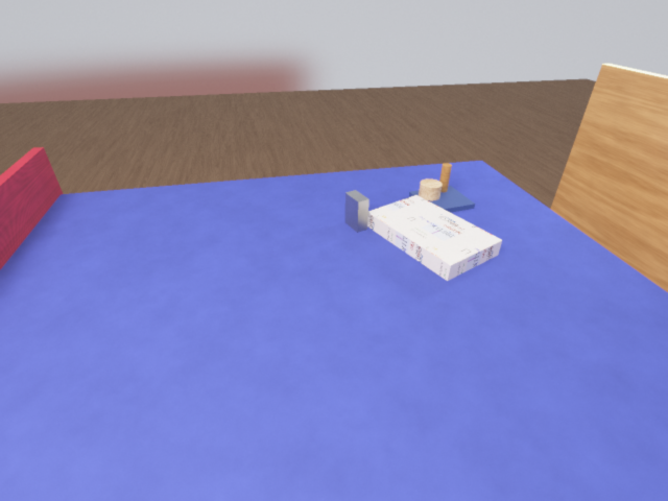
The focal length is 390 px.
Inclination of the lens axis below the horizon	34°
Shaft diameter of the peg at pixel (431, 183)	5 cm
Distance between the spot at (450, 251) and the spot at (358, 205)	19 cm
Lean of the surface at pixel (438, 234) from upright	90°
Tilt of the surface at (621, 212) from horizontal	90°
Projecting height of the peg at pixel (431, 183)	3 cm
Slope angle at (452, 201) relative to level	1°
